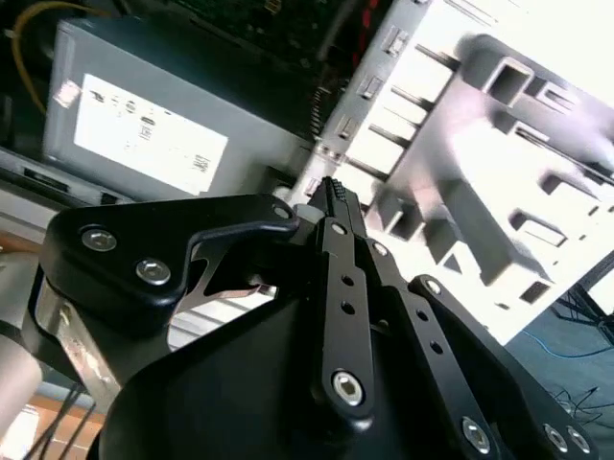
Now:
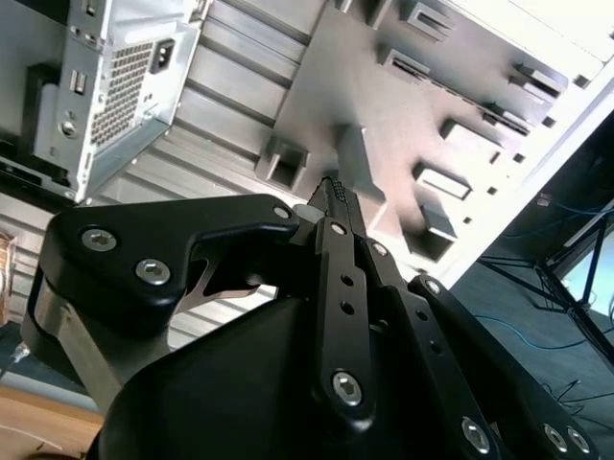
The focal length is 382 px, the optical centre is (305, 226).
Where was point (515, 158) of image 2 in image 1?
[610, 210]
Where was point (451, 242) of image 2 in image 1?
[546, 287]
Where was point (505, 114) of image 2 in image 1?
[611, 175]
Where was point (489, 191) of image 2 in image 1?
[581, 238]
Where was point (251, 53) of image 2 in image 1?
[377, 117]
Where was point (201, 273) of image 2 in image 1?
on the gripper
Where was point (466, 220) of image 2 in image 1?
[555, 263]
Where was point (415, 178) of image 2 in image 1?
[516, 228]
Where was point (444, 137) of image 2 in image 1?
[549, 193]
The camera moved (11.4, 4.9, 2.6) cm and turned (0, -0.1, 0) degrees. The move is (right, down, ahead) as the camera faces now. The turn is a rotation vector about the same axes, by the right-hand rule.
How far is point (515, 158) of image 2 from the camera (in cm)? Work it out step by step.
Match in image 1: (610, 210)
Lens distortion: small
Without the rotation = (610, 210) rotated by (0, 0.1, 0) degrees = (611, 210)
Parallax in x = 611 - 515 = 96 px
Pixels from centre = 611 - 305 = 306 px
Depth = (focal length · move right - pixels from centre · move ahead) / parallax = (382 · 11.4 - 306 · 2.6) / 96 = (4354.8 - 795.6) / 96 = 3559.2 / 96 = 37.1 cm
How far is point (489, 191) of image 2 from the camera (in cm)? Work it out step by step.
Match in image 1: (581, 238)
Lens distortion: small
Without the rotation = (581, 238) rotated by (0, 0.1, 0) degrees = (582, 238)
Parallax in x = 582 - 489 = 93 px
Pixels from centre = 582 - 305 = 277 px
Depth = (focal length · move right - pixels from centre · move ahead) / parallax = (382 · 11.4 - 277 · 2.6) / 93 = (4354.8 - 720.2) / 93 = 3634.6 / 93 = 39.1 cm
